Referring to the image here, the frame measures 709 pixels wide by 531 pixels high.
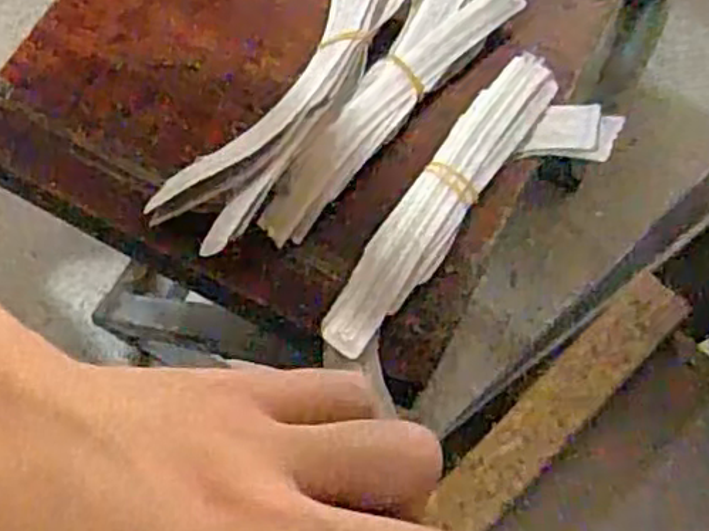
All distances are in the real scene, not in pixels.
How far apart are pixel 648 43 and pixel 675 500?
900mm

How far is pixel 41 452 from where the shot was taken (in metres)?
0.21

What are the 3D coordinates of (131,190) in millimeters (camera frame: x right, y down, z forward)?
(-120, -40, 467)

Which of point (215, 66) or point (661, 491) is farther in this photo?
point (215, 66)

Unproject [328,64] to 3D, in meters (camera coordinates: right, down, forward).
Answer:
(-0.014, -0.110, 0.480)

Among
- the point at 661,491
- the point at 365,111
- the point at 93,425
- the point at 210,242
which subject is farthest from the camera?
the point at 365,111

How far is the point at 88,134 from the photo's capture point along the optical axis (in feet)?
1.58

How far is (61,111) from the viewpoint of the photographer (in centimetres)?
48.5

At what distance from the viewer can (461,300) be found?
47.0cm

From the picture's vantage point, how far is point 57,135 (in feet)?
1.57

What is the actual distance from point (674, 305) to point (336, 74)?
0.839 feet

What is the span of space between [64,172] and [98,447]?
29.5cm

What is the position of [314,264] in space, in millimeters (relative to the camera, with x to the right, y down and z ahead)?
(-21, -1, 463)

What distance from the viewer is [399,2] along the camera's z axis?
0.50m

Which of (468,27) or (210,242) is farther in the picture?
(468,27)

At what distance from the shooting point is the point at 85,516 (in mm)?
199

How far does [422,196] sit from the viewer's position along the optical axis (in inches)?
18.12

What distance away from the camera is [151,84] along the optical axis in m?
0.49

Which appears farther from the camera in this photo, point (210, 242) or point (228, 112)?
point (228, 112)

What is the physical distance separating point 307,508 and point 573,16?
412 mm

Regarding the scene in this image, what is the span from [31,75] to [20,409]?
1.103ft

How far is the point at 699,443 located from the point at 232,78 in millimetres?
318

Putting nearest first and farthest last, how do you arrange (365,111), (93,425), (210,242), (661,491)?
(93,425), (661,491), (210,242), (365,111)
